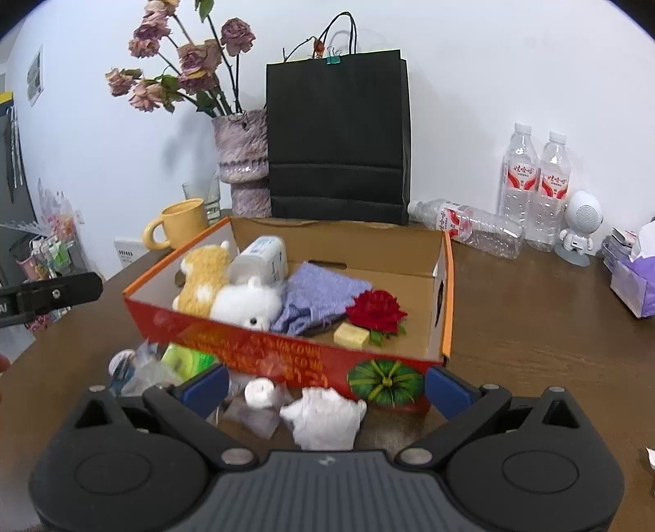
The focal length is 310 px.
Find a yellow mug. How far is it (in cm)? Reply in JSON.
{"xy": [183, 220], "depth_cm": 51.9}
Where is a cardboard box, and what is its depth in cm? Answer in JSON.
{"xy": [403, 261], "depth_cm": 40.1}
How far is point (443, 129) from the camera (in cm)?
47.9
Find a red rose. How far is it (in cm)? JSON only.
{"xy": [376, 311], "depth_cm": 30.0}
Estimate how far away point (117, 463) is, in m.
0.044
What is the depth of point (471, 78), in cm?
40.1
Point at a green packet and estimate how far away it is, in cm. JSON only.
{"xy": [187, 362], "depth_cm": 26.0}
